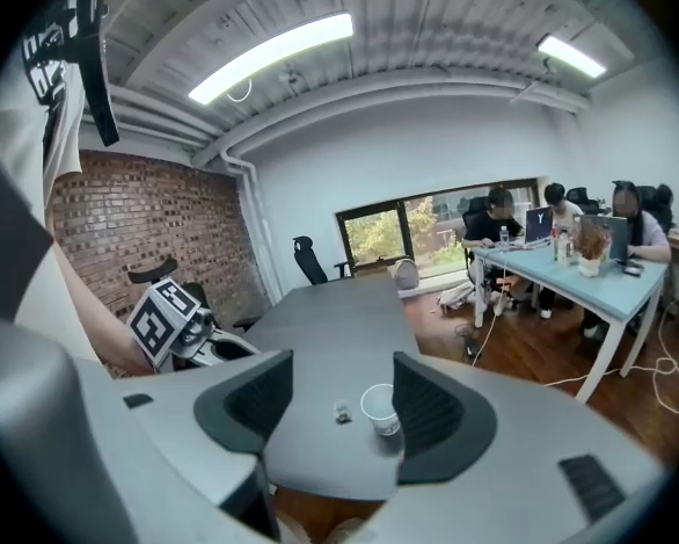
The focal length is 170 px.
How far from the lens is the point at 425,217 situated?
2.277 m

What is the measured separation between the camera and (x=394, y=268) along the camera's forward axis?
7.989 ft

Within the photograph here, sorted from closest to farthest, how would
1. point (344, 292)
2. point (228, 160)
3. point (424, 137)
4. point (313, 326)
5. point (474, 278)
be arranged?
1. point (313, 326)
2. point (344, 292)
3. point (474, 278)
4. point (228, 160)
5. point (424, 137)

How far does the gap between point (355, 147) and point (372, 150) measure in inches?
9.02

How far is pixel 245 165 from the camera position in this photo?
189.0 cm

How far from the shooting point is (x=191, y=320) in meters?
0.193

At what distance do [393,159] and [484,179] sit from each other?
55.35 inches

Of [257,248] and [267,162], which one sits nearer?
[267,162]

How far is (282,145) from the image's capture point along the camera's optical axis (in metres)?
2.050

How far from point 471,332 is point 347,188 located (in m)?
2.157

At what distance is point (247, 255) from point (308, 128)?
2016 mm

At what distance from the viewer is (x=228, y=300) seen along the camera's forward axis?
195.2 centimetres

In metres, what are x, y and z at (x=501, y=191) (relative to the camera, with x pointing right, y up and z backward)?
(1.429, 0.697, -1.117)

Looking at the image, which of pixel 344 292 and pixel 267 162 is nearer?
pixel 344 292

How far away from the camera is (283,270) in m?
2.588

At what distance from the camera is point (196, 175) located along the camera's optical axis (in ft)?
5.294

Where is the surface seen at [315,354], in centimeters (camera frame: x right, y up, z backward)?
(-8.5, -29.4, -59.2)

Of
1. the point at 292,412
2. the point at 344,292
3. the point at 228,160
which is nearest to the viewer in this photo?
the point at 292,412

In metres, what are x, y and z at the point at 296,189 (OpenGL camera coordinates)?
(-0.601, 1.125, -2.223)

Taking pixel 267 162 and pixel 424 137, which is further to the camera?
pixel 267 162

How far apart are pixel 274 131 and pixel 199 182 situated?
3.590 ft

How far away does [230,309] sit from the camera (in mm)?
1941

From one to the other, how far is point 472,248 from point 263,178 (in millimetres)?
2688
